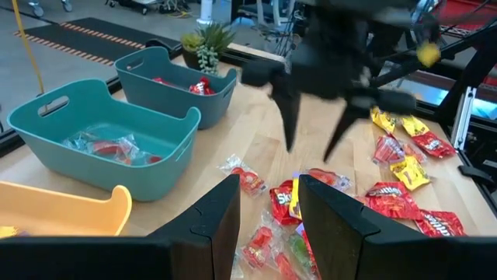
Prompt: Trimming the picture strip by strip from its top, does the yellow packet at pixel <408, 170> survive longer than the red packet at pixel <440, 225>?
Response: no

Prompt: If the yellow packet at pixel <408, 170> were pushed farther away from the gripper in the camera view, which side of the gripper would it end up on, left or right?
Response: right

